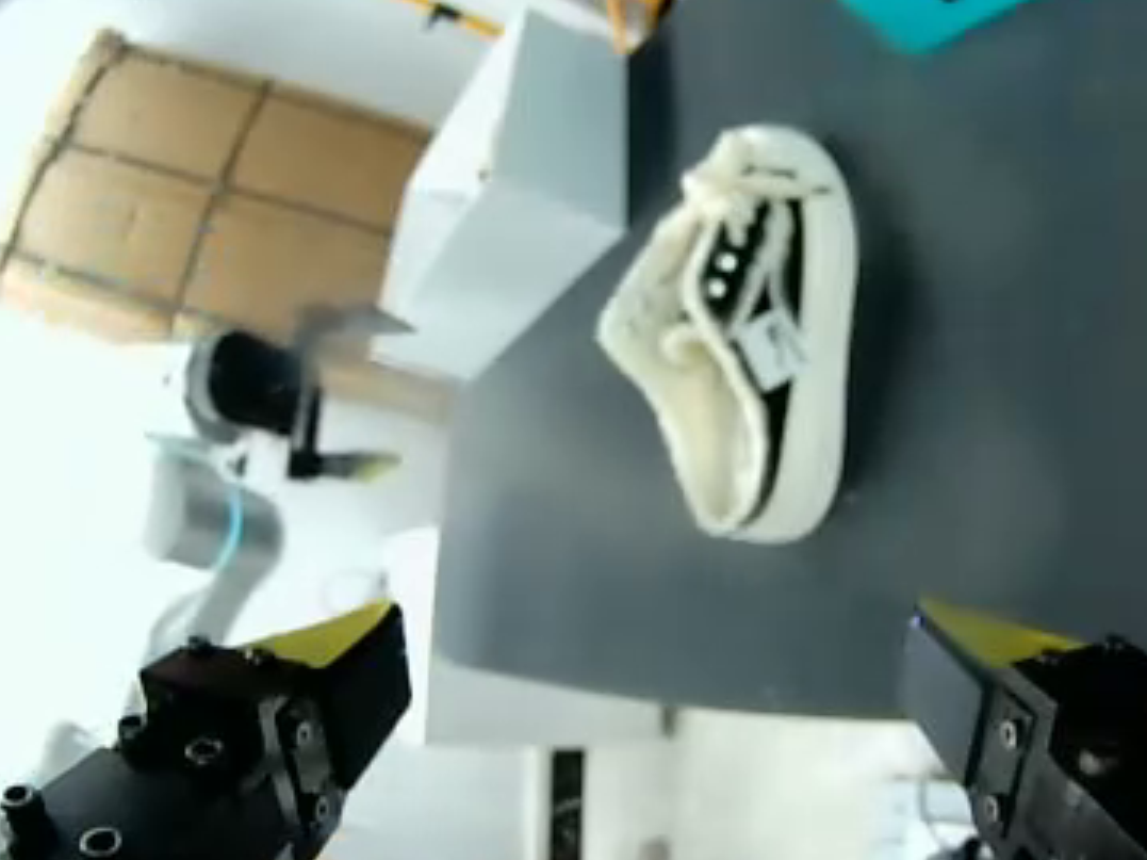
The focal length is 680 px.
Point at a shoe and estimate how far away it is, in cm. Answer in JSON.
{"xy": [726, 321], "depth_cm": 33.2}
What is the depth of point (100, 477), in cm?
115.0
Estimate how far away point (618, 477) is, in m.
0.524
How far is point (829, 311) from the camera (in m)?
0.360
